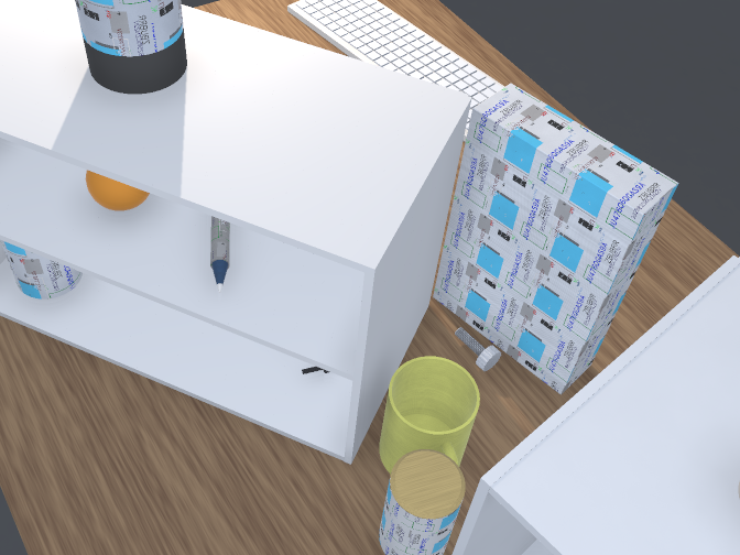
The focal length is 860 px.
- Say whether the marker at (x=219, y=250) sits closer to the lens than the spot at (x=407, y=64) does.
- yes
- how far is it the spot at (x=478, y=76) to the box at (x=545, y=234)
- Best guess: 53.0 cm.
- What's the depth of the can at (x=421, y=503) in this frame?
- Approximately 72.8 cm.
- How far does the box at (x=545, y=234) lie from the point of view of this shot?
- Somewhere near 83.6 cm.
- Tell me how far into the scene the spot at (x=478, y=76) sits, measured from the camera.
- Estimated at 129.7 cm.
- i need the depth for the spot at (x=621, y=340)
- Its depth is about 101.3 cm.
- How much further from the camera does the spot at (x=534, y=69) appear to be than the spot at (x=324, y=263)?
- 187.3 cm farther.
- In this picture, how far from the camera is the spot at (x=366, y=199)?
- I'd say 69.4 cm.
